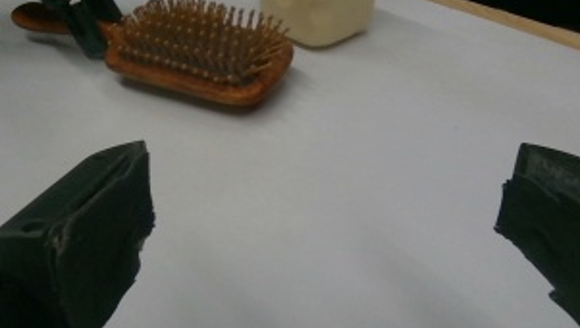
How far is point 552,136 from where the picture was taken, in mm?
271
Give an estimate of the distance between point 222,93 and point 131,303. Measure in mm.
142
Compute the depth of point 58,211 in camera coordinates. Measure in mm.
65
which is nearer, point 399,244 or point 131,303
point 131,303
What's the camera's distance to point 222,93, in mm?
269
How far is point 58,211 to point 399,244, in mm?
166
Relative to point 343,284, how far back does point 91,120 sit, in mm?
84
